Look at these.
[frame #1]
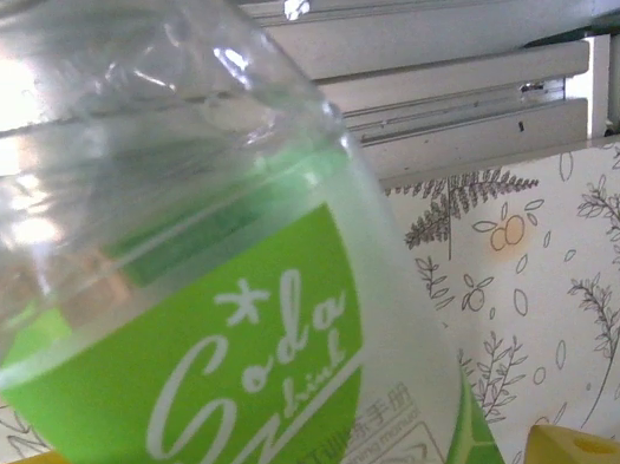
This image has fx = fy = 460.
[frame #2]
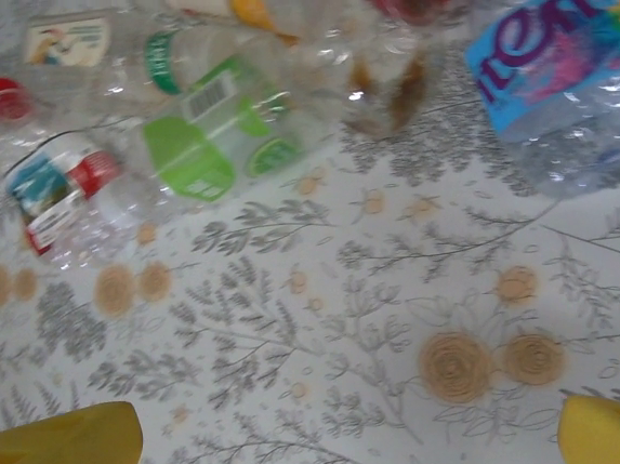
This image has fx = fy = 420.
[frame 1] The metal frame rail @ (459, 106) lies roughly 4.2 inches from the fingertips.
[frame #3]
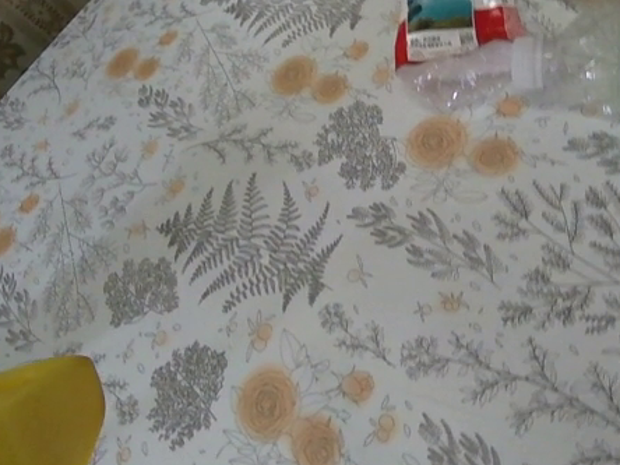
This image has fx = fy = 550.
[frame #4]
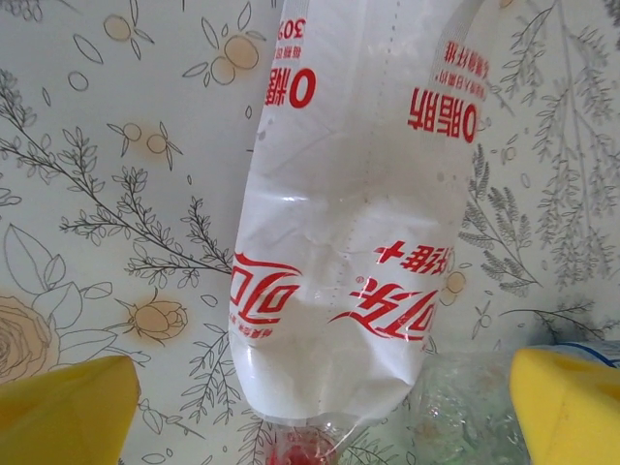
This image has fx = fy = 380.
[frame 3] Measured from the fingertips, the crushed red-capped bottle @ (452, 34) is 12.2 inches away.
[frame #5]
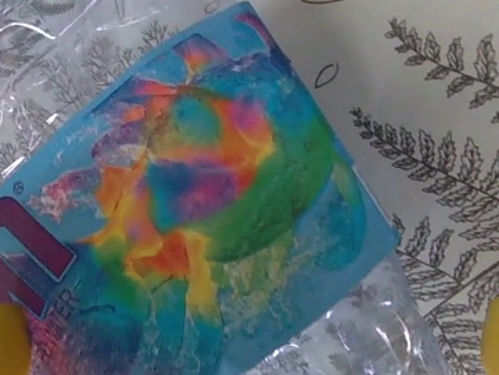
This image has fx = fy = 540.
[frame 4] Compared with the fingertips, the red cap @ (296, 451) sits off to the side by 0.4 inches left.
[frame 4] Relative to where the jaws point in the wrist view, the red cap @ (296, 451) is 3.6 inches down.
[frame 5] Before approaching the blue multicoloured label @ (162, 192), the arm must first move 0.6 inches left and 1.1 inches up.
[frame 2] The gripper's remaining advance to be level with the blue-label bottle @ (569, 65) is 4.8 inches.
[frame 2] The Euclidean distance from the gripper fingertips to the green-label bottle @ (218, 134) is 7.4 inches.
